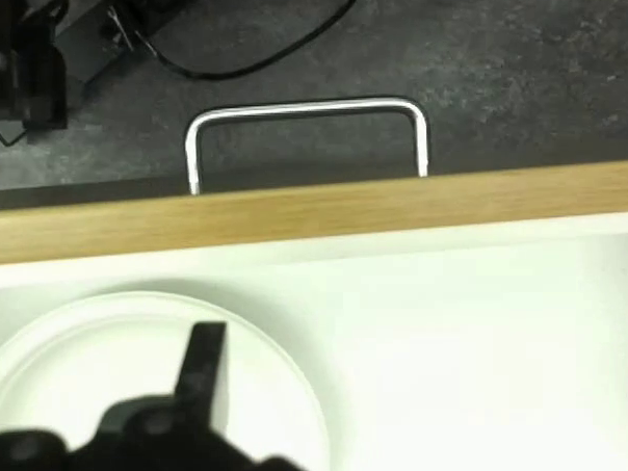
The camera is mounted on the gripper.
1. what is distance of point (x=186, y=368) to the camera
133 mm.
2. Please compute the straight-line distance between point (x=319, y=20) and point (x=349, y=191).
877 mm.
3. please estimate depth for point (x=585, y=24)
1126 mm.
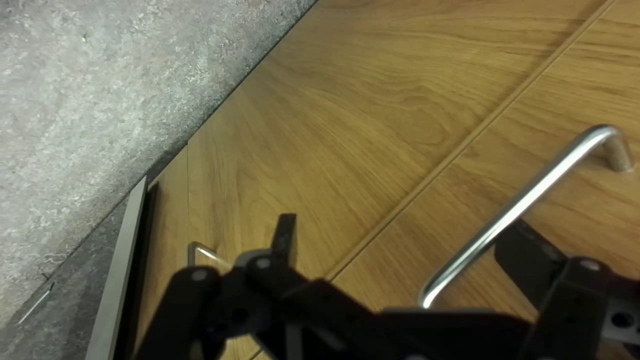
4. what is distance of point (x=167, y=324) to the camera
89 mm.
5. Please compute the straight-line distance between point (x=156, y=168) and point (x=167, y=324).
838 mm.
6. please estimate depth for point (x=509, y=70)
245 mm.
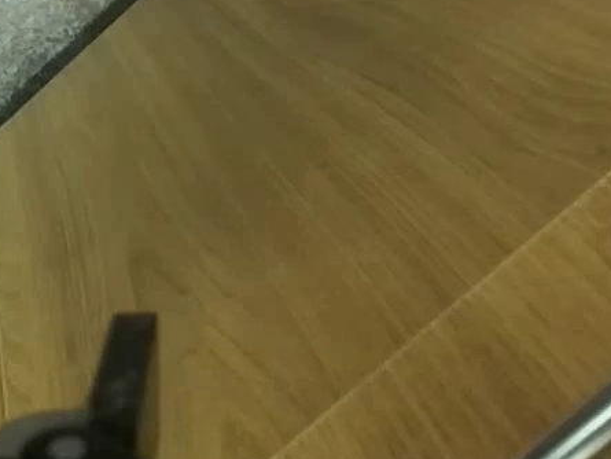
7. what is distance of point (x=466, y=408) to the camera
311 mm.
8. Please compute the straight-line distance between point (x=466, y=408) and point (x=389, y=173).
128 mm.
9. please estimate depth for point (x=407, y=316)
353 mm.
